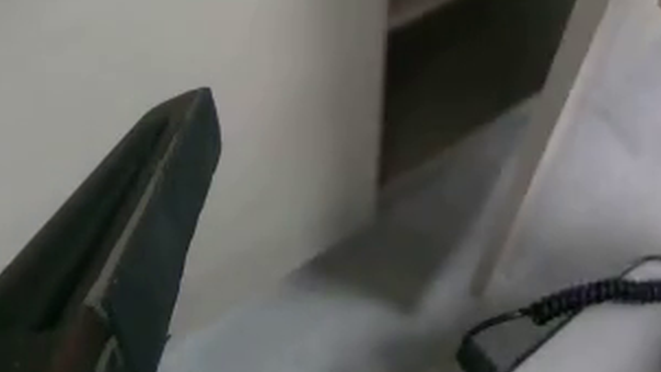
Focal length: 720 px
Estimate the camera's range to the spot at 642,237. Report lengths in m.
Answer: The depth is 0.880 m.
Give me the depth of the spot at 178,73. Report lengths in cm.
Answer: Roughly 51.3 cm from the viewpoint.
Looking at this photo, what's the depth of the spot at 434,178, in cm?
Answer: Maybe 91.0 cm.
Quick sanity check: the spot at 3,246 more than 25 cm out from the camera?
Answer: yes
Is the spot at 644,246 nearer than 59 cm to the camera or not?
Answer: no
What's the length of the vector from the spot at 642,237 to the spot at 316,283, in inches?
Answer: Estimated: 16.5 in.
